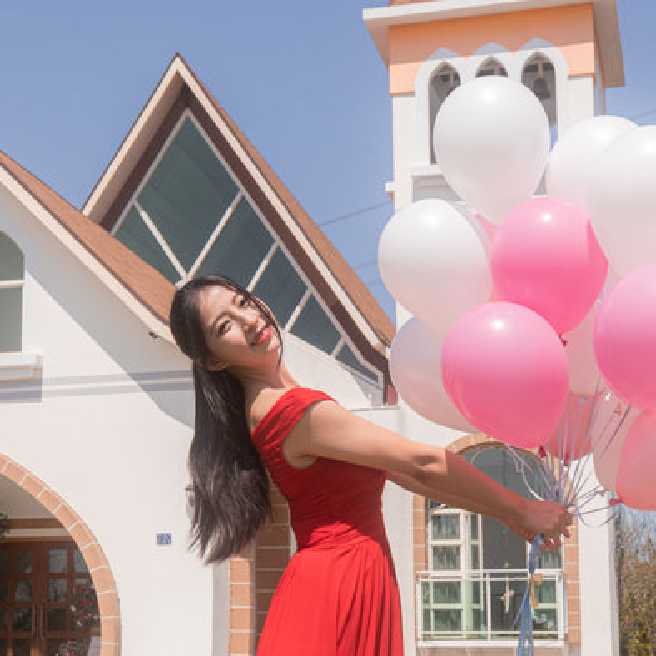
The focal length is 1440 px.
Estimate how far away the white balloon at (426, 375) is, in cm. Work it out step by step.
Edge pixels: (412, 318), (449, 428)
Real size ≈ 32.2 cm
Apparent size = √((449 − 412)² + (428 − 318)²) = 116 px
Distance = focal length × real size / apparent size = 1440 × 32.2 / 116 = 399.7 cm
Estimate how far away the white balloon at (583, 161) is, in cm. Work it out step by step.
Edge pixels: (609, 115), (556, 197)
Real size ≈ 25.6 cm
Apparent size = √((609 − 556)² + (197 − 115)²) = 98 px
Distance = focal length × real size / apparent size = 1440 × 25.6 / 98 = 376.2 cm
